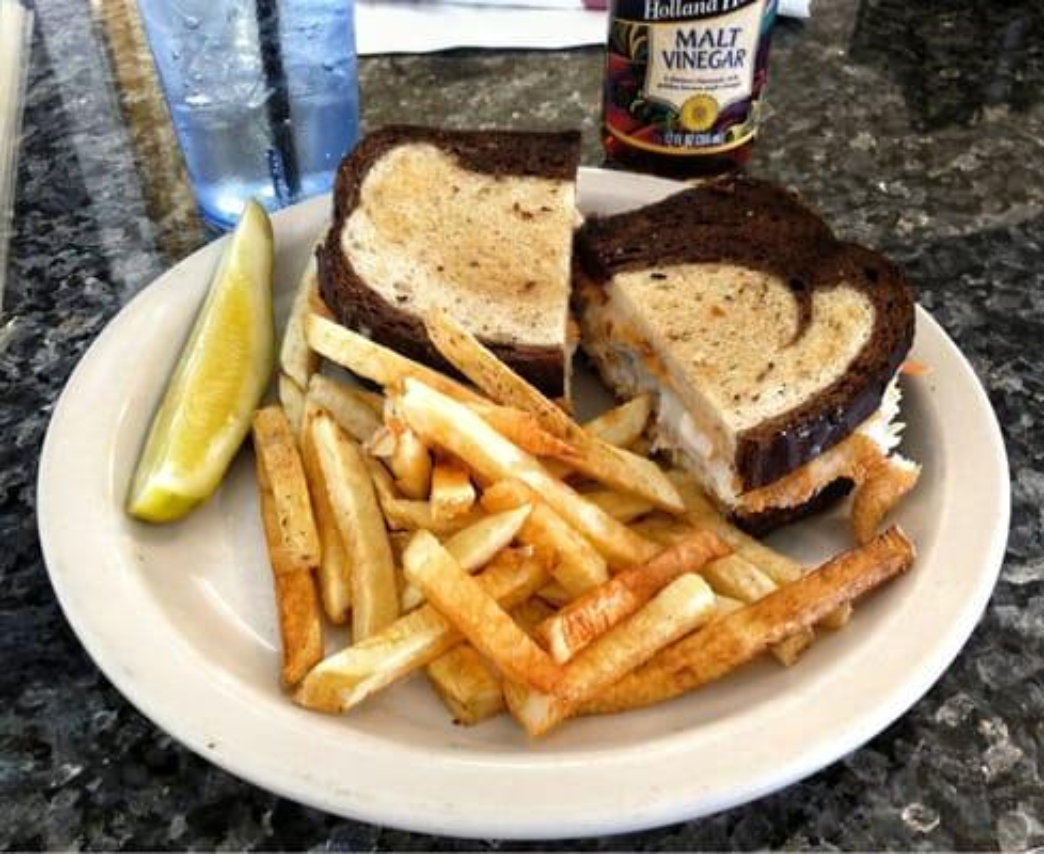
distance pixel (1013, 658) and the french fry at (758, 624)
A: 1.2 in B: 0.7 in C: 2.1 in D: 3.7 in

D

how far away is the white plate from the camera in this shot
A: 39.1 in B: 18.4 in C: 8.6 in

B

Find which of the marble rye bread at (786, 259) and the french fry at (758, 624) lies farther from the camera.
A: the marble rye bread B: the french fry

A

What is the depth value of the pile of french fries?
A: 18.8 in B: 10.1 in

A

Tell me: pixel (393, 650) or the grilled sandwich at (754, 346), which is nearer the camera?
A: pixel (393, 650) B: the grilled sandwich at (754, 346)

A

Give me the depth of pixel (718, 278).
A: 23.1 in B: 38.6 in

A

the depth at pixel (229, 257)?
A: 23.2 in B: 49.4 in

A

